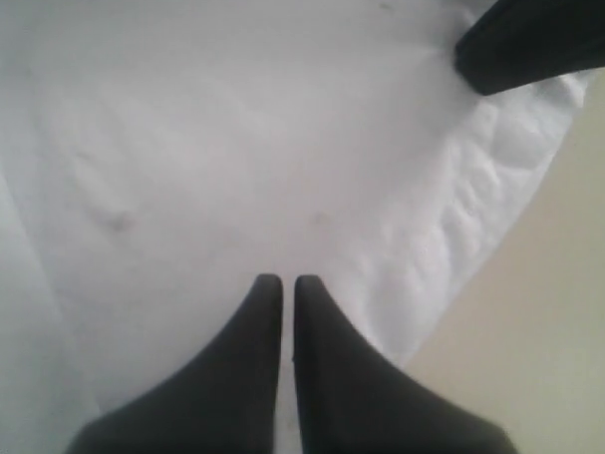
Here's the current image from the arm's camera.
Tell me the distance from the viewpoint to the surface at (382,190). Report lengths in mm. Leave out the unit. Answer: 170
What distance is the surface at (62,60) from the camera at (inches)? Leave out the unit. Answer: 5.1
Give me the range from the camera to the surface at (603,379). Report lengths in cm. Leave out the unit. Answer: 21.1
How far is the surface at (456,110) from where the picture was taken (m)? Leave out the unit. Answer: 0.190
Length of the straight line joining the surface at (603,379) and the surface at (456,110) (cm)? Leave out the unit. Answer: 12.9
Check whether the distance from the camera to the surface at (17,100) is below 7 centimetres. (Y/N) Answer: N.
